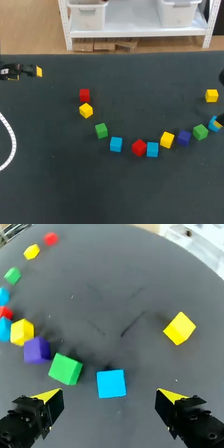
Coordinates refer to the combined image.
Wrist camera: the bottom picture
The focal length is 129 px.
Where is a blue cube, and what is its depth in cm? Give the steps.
Location: (111, 383)
Endpoints: (96, 385), (124, 382)
Span in the image = √((124 - 96)² + (385 - 382)²) = 28 px
Actual span ≈ 3.0 cm
Distance from the camera = focal length × actual span / span in the image = 129 × 3.0 / 28 = 13.8 cm
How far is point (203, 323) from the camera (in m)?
0.181
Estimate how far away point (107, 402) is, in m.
0.158
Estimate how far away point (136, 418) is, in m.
0.151
